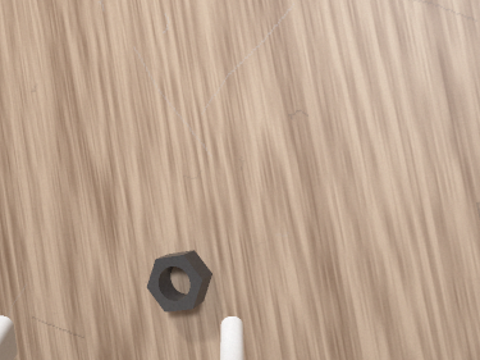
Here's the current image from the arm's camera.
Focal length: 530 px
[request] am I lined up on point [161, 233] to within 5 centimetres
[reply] yes
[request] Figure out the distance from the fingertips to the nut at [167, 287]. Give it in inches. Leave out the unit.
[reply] 3.7
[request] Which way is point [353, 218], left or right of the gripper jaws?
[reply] right
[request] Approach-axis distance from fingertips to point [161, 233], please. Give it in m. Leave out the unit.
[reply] 0.095
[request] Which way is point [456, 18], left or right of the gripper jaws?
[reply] right
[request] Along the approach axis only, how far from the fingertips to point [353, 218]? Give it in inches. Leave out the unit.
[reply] 3.0
